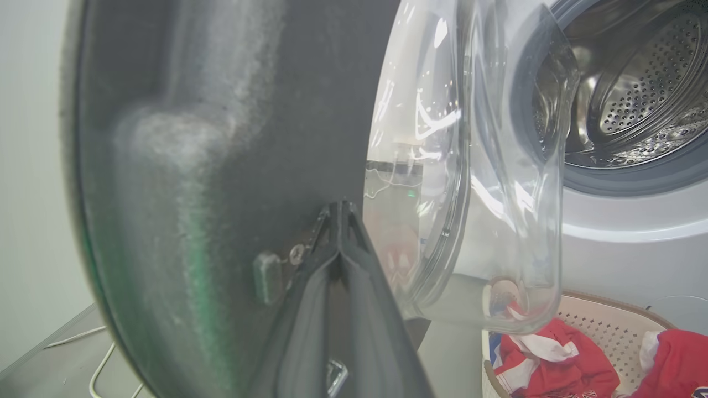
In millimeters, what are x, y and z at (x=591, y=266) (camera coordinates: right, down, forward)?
(450, 140, 490)

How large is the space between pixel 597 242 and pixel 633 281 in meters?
0.111

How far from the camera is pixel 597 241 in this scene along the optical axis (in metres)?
0.464

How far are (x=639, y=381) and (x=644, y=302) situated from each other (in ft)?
0.507

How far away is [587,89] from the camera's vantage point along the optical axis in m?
0.666

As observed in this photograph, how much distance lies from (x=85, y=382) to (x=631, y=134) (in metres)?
1.434

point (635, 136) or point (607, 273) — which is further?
point (635, 136)

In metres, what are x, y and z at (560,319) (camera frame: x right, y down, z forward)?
(0.393, 0.241, 0.494)

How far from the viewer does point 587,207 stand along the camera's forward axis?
18.12 inches

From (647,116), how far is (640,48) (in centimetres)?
16.2

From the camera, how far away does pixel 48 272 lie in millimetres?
624

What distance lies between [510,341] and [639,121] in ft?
2.094

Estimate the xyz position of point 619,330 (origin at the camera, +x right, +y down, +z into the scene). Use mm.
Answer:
(471, 245, 448)

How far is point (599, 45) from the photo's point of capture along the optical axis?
615 mm

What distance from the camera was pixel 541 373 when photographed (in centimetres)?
42.8

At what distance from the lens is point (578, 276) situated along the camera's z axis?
0.511 m

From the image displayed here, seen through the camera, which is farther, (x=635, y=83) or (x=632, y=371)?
(x=635, y=83)

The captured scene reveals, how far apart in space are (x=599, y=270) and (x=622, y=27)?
21.82 inches

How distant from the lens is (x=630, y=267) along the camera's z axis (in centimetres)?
46.1

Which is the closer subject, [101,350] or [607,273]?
[607,273]

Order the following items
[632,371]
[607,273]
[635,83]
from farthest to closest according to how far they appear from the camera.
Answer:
1. [635,83]
2. [607,273]
3. [632,371]

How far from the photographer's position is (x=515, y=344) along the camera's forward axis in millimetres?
452

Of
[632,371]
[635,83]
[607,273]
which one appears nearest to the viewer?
[632,371]
